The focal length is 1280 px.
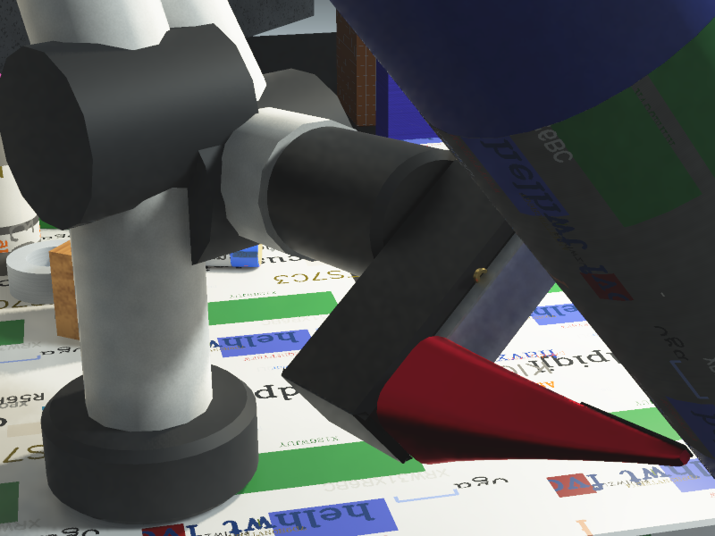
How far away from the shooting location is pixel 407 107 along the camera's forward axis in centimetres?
175.4

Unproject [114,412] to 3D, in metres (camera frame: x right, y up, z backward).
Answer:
(-0.100, -0.059, -0.529)

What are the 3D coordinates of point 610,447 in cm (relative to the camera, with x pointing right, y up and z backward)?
(6.2, -4.4, -31.3)

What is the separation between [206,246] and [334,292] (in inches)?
9.91

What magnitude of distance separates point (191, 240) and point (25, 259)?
0.270 meters

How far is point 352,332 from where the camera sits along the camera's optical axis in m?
0.390

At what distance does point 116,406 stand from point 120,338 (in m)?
0.032

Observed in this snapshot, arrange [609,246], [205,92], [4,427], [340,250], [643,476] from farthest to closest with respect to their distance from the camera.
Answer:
[4,427] → [643,476] → [205,92] → [340,250] → [609,246]

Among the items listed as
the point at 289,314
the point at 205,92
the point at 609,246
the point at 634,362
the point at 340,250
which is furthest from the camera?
the point at 289,314

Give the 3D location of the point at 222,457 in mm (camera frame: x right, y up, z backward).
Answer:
(-56, -78, -530)

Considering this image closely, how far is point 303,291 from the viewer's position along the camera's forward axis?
0.753 m

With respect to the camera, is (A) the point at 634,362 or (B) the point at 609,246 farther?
(A) the point at 634,362

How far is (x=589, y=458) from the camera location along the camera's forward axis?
320mm

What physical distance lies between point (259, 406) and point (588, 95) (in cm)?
42.7

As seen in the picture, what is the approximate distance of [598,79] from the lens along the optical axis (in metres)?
0.213

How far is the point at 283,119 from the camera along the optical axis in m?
0.488

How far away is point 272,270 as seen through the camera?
2.571 feet

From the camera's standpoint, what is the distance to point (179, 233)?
506 millimetres

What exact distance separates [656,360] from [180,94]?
0.867 feet

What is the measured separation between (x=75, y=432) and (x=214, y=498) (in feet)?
0.208

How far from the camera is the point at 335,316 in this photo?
401 millimetres

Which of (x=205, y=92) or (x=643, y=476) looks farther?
(x=643, y=476)

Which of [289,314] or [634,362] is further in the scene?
[289,314]
